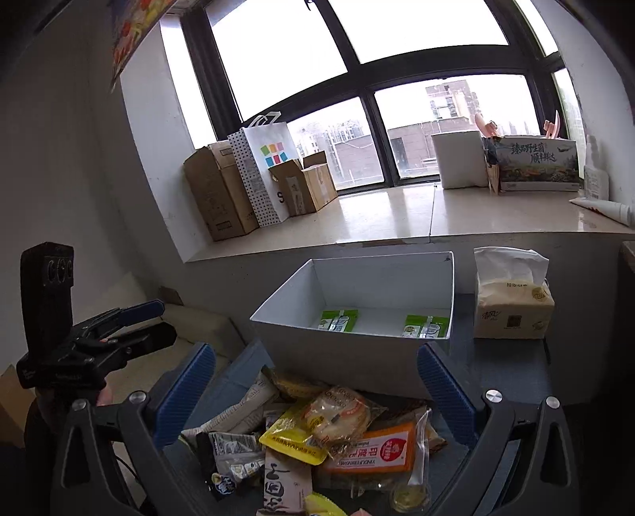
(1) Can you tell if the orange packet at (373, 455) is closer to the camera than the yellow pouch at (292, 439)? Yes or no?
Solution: Yes
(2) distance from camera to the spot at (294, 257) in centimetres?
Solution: Approximately 60.3 centimetres
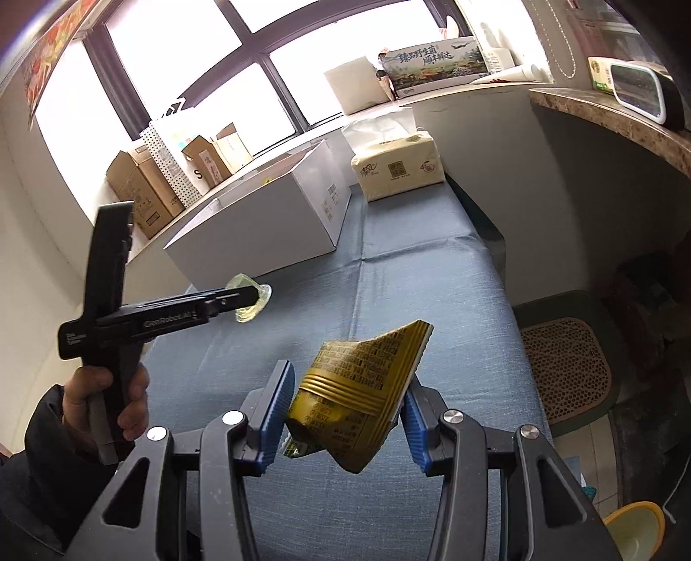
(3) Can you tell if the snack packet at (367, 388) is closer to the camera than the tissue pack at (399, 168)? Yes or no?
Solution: Yes
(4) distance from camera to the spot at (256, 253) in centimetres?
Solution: Approximately 37.2 centimetres
